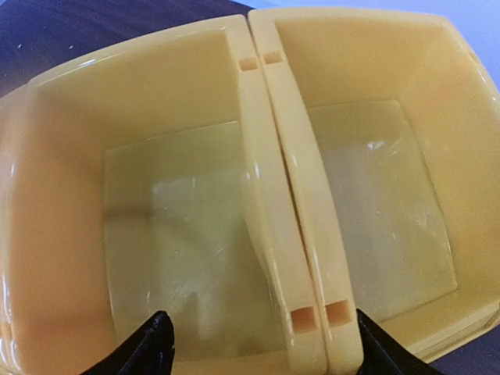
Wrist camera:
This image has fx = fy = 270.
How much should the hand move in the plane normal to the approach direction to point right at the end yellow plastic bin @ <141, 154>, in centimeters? You'd move 7.8 centimeters to the left and 3.9 centimeters up.
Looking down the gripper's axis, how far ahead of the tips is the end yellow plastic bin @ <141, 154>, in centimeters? The end yellow plastic bin @ <141, 154>: 10.1 centimeters.
